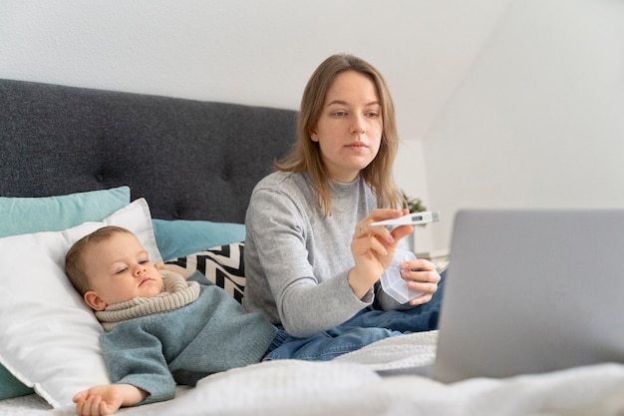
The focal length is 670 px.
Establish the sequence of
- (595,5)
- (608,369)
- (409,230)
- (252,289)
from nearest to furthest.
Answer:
(608,369) < (409,230) < (252,289) < (595,5)

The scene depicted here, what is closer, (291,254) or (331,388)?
(331,388)

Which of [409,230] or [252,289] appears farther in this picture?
[252,289]

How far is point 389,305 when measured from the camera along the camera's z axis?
155 centimetres

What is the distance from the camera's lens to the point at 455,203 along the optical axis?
3.21 m

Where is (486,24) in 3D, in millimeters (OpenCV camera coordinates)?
(758, -795, 2902)

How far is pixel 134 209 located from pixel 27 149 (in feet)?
1.07

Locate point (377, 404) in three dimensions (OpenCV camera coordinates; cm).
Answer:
(7, 21, 70)

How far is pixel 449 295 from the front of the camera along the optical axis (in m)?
0.84

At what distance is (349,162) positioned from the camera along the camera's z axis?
5.16ft

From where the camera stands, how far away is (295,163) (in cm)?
165

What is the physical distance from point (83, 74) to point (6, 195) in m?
0.48

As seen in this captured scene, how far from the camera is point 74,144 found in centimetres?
185

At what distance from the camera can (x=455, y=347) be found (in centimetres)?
85

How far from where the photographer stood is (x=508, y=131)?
2.96m

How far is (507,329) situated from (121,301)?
0.86 m

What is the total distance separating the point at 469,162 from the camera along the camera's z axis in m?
3.13

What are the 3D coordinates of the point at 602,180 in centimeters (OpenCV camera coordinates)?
(115, -11, 265)

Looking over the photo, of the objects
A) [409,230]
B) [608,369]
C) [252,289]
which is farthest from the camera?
[252,289]

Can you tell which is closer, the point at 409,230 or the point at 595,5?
the point at 409,230

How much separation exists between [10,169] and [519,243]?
138cm

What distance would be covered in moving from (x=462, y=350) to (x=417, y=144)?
98.1 inches

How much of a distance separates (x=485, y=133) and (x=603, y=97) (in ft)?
1.83
